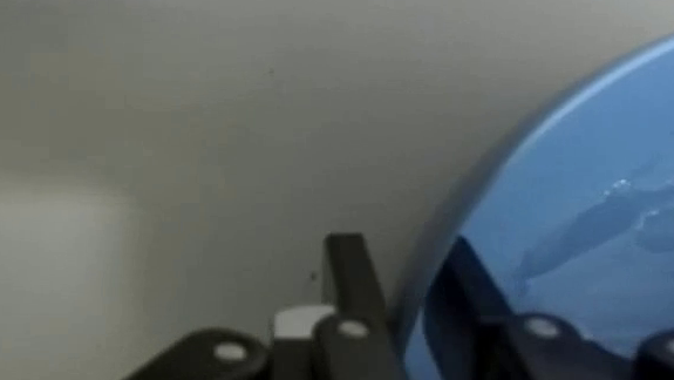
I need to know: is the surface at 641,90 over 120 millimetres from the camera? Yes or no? Yes.
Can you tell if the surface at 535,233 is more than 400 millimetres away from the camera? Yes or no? No.
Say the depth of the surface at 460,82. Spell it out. Two hundred ten millimetres.
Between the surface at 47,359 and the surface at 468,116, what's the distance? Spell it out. One hundred sixteen millimetres.
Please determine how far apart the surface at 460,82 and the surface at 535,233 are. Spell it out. Forty millimetres.
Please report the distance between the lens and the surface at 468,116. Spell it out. Two hundred eleven millimetres.
